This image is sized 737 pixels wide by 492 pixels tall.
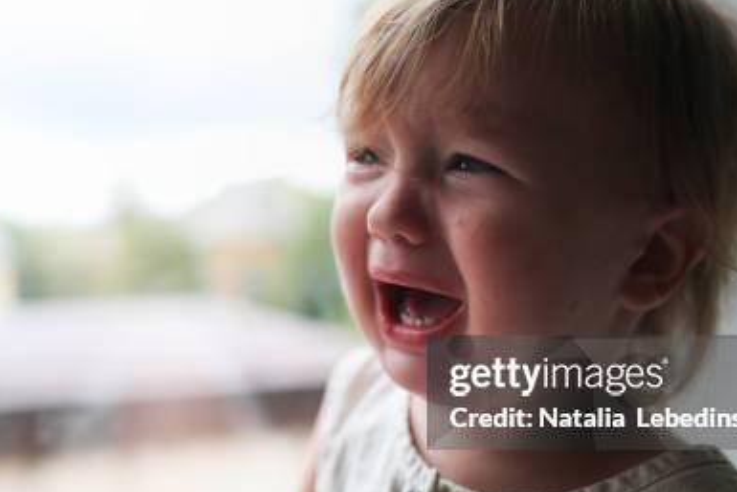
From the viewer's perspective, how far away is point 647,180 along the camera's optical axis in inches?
19.2

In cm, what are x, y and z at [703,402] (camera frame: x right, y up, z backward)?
(16, -8, -49)

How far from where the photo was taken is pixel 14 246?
71 centimetres

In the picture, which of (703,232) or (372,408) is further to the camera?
(372,408)

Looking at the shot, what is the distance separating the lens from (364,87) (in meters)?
0.51

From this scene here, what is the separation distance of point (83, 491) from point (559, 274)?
0.47 m

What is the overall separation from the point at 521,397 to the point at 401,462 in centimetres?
10

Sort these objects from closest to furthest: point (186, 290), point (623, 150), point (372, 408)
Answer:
point (623, 150), point (372, 408), point (186, 290)

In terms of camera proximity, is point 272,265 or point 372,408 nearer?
point 372,408

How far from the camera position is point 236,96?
0.71 meters

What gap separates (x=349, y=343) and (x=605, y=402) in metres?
0.34

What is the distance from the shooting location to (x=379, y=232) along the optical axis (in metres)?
0.51

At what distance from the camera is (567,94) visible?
0.47 m

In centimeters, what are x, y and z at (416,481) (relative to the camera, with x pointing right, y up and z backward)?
(3, -13, -55)

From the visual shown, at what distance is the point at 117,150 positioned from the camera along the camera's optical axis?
2.29ft

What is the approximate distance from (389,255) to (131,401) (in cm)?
39

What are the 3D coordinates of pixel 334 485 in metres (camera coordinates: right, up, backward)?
(-0.02, -0.15, -0.62)

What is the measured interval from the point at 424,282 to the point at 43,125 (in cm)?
33

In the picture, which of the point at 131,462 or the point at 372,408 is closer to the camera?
the point at 372,408

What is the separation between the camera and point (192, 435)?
2.79ft

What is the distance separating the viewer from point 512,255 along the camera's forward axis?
0.49 metres

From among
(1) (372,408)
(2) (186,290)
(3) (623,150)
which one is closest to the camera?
(3) (623,150)

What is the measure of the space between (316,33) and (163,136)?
0.13 meters
